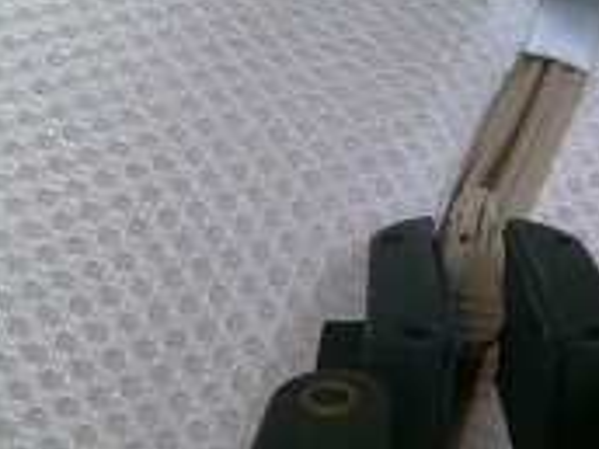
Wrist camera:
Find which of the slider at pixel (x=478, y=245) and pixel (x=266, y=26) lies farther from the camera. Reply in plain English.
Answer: Of the pair the slider at pixel (x=478, y=245) and pixel (x=266, y=26), the one farther out is pixel (x=266, y=26).
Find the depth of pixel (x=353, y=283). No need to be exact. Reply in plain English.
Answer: The scene depth at pixel (x=353, y=283) is 118 mm.
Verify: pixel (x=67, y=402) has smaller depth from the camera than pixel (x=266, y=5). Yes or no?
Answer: yes
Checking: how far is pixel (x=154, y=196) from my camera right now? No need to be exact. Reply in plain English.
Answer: The distance between the lens and pixel (x=154, y=196) is 123 mm.
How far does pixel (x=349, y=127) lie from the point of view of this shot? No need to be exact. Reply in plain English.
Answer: The camera sees pixel (x=349, y=127) at a depth of 127 mm.
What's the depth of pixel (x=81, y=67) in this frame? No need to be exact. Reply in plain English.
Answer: Seen from the camera, pixel (x=81, y=67) lies at a depth of 130 mm.
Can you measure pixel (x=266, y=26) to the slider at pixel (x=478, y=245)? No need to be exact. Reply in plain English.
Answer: A string stretched from pixel (x=266, y=26) to the slider at pixel (x=478, y=245) would measure 55 mm.
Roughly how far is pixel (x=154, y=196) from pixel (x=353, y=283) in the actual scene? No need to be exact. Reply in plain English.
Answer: Between pixel (x=154, y=196) and pixel (x=353, y=283), the distance is 34 mm.
